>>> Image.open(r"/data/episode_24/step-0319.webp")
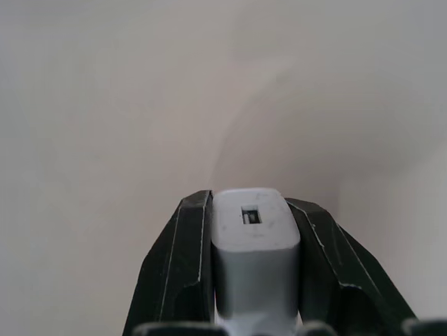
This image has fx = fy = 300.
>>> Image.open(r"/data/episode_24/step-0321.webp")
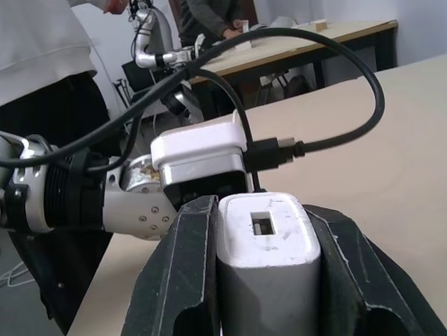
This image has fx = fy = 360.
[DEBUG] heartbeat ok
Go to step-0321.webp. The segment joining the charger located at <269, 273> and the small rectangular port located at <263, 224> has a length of 1.7 cm.
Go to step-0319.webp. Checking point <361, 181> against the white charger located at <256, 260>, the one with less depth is the white charger located at <256, 260>.
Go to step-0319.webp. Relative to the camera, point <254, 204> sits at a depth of 8.6 cm.
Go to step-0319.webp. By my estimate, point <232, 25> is 10.8 cm from the camera.
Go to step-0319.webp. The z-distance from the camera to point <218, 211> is 8.3 cm.
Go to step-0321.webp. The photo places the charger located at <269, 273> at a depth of 7.0 cm.
